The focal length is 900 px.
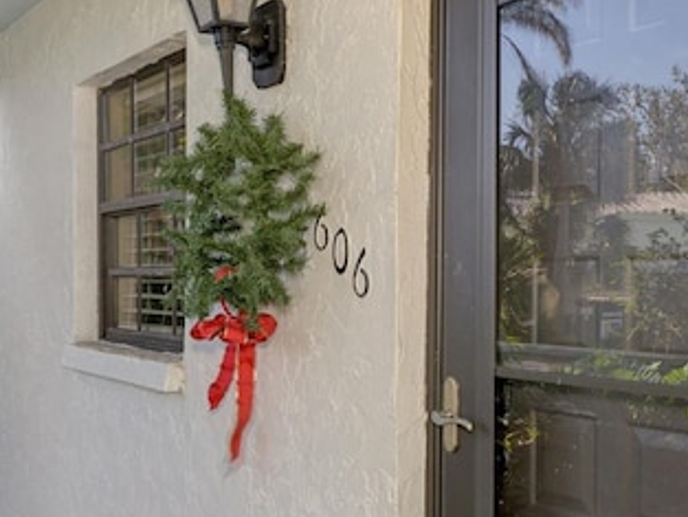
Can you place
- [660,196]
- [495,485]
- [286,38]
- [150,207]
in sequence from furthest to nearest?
[150,207], [286,38], [495,485], [660,196]

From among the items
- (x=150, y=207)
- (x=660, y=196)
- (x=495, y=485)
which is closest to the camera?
(x=660, y=196)

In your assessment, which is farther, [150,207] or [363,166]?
[150,207]

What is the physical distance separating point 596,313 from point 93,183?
259 centimetres

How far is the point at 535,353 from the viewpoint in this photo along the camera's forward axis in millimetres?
1709

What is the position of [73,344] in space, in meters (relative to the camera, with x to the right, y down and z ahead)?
(-1.08, 0.34, 3.61)

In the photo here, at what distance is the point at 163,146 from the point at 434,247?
1.62 meters

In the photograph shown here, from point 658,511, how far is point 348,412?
2.59 feet

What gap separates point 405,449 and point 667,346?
660mm

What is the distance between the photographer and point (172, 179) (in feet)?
7.60

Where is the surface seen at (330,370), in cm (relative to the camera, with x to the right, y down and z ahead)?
(-3, 27, 216)

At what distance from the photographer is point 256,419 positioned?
247 cm

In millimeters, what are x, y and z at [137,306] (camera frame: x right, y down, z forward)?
(-801, 188, 3485)

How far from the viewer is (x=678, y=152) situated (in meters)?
1.48

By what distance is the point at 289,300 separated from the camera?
7.48 feet

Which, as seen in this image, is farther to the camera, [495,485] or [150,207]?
[150,207]

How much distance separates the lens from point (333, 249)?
7.01 ft

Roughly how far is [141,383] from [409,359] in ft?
4.37

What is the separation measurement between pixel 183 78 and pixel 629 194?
1.99 metres

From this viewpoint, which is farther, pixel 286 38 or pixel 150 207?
pixel 150 207

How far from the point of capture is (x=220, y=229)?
2.29 metres

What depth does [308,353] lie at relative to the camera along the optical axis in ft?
7.36

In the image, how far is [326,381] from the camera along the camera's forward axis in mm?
2175
